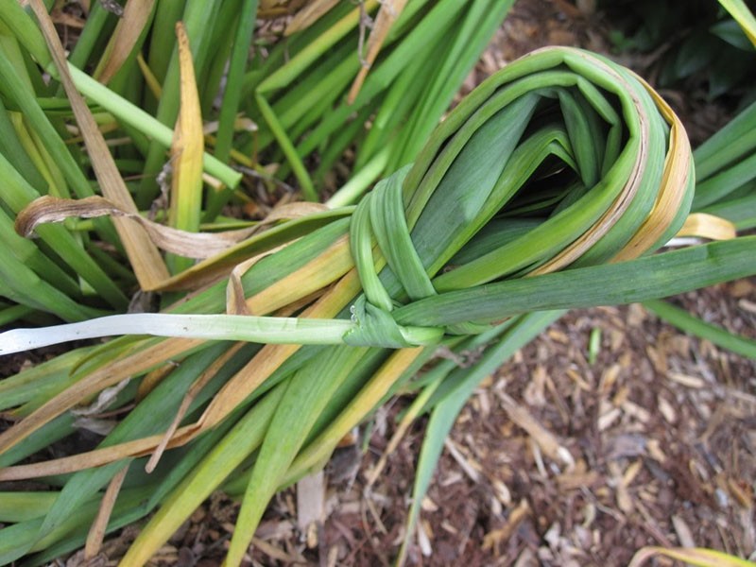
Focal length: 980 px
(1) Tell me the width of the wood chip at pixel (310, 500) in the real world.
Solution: It's about 0.7 in across.
